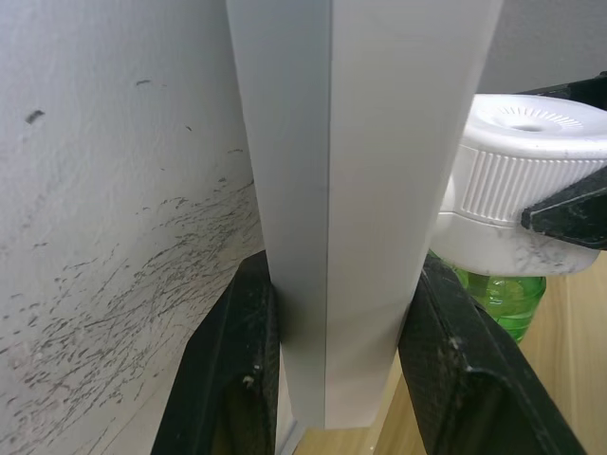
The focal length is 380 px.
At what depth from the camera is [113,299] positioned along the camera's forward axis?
0.083 meters

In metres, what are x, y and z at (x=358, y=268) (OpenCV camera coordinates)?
(0.009, 0.007, 0.064)

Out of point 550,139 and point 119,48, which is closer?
point 119,48

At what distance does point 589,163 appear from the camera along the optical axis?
8.2cm

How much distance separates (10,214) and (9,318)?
0.021 m

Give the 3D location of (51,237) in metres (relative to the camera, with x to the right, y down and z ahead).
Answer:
(-0.045, 0.002, 0.066)

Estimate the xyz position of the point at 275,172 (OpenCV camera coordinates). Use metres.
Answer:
(-0.004, -0.008, 0.056)

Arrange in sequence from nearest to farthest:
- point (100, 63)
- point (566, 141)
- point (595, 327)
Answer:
point (100, 63) → point (566, 141) → point (595, 327)

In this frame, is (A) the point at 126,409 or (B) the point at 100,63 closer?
(B) the point at 100,63

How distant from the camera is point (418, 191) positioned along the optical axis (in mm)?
56

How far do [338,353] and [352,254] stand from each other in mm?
29

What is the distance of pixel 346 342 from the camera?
0.078 m

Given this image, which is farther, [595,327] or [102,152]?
[595,327]

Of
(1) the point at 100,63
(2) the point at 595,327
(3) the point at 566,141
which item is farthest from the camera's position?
(2) the point at 595,327

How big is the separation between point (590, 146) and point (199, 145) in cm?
8.8

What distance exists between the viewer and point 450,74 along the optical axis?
0.048 m

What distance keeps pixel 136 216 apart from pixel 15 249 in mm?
22

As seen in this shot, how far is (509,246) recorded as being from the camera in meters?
0.092

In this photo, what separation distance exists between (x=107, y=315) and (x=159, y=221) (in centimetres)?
2.4

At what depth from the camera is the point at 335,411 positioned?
101 mm

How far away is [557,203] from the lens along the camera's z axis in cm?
8.3

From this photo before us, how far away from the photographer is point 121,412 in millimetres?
99
